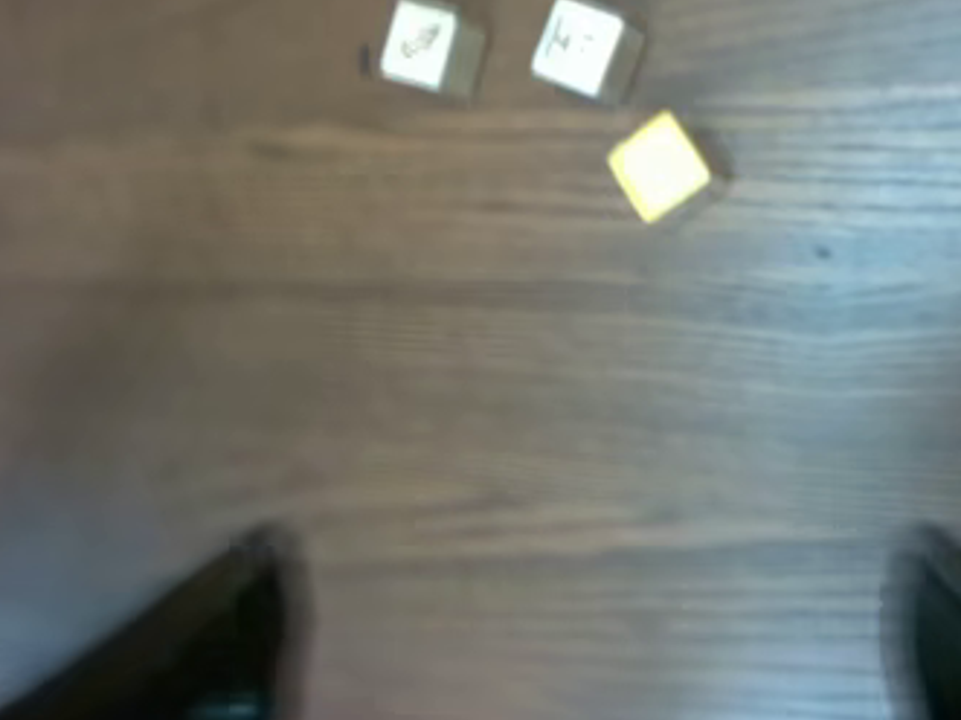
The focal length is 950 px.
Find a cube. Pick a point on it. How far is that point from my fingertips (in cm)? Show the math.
Where the fingertips would meet: pixel (590, 573), depth ~ 9.5 cm
Cube: pixel (590, 47), depth ~ 35.8 cm
Ahead = object depth - fingertip depth = 35.8 - 9.5 = 26.3 cm
Right of the fingertips ~ 0.0 cm
Down from the fingertips ~ -10.3 cm
Straight-line distance = sqrt(ahead**2 + right**2 + down**2) = sqrt(26.3**2 + 0.0**2 + (-10.3)**2) = 28.2 cm
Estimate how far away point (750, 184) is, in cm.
36.4
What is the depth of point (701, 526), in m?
0.366
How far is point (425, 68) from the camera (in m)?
0.384
